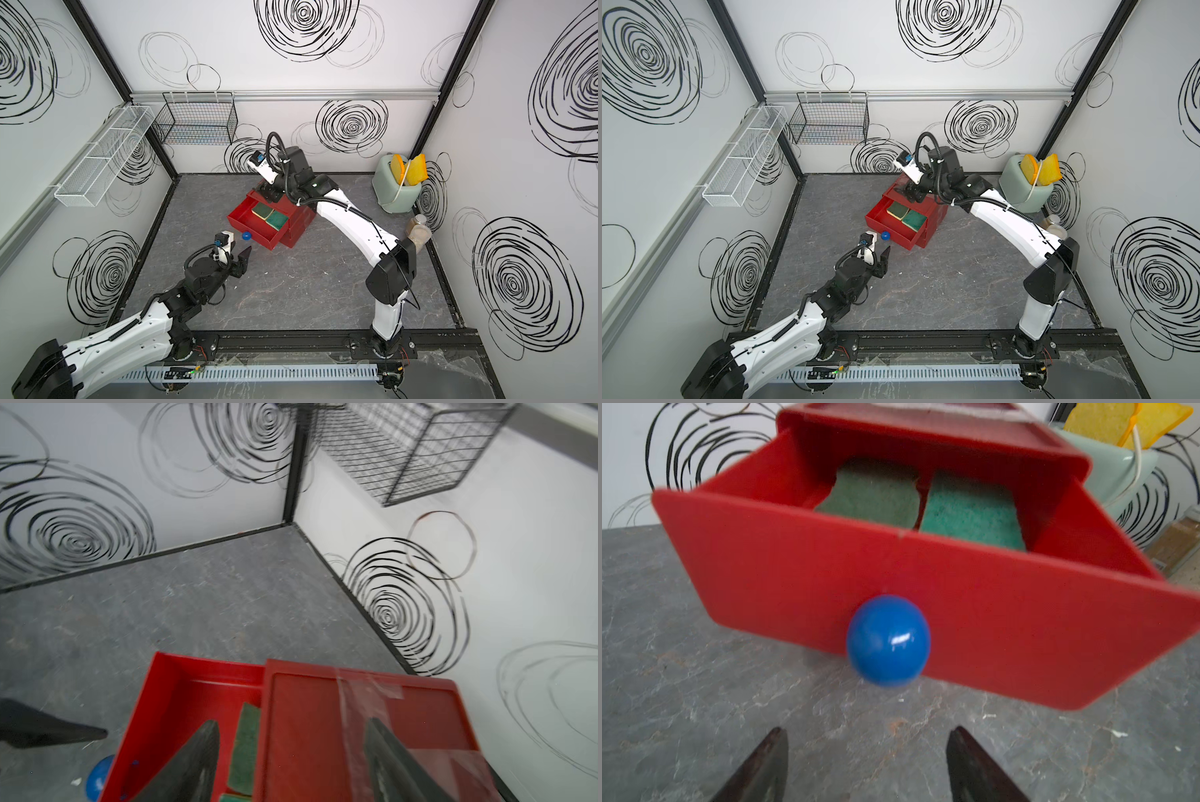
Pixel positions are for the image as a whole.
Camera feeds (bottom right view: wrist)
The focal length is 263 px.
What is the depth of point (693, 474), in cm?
48.0
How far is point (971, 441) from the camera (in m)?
0.149
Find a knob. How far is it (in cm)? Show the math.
Location: (889, 641)
Endpoints: (848, 631), (930, 650)
Size in the image = sqrt((930 - 848)^2 + (650 - 631)^2) = 84 px
Physical size: about 3.0 cm
Depth = focal length * physical size / size in the image = 263 * 3.0 / 84 = 9.4 cm
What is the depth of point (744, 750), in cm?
23.1
